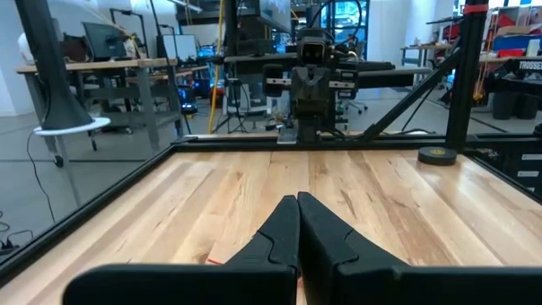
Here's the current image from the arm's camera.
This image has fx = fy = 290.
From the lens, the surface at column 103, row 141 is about 3555mm away.
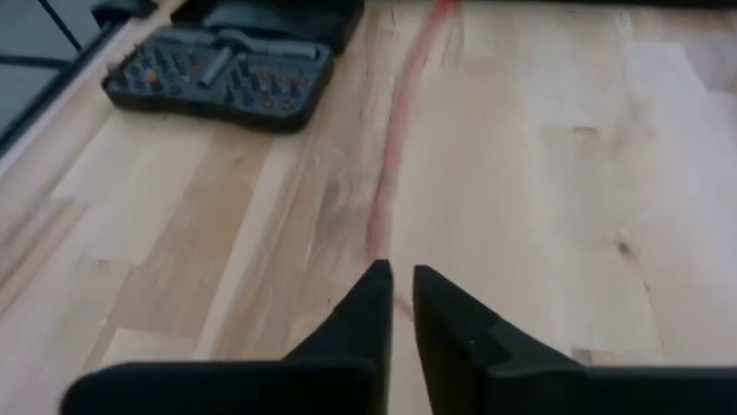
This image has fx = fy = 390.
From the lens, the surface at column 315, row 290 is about 204mm away.
